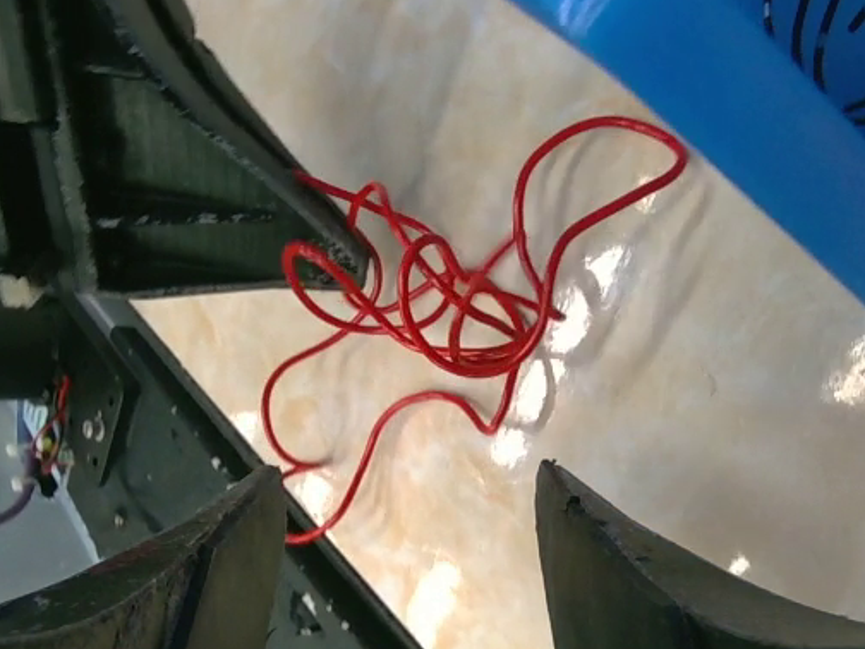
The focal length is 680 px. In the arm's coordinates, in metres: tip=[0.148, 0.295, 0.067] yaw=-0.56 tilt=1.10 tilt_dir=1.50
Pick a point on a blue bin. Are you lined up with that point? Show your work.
Blue bin: at (694, 40)
Where the gripper would land, going straight down: (549, 466)
Offset right in the picture: about 0.081 m
Offset up in the picture: about 0.047 m
Picture right, in the arm's axes = (cos(yaw), sin(yaw)) = (cos(-0.56), sin(-0.56)) = (0.847, -0.531)
Picture up, in the arm's axes = (-sin(yaw), cos(yaw)) = (0.531, 0.847)
Move = offset right * picture right + offset up * picture up = 0.081 * (0.847, -0.531) + 0.047 * (0.531, 0.847) = (0.094, -0.003) m
Target = tip + move = (0.148, 0.295) + (0.094, -0.003) = (0.242, 0.292) m
Distance to move = sqrt(0.094^2 + (-0.003)^2) = 0.094 m
Lined up (within 0.02 m)? 0.094 >= 0.02, so no
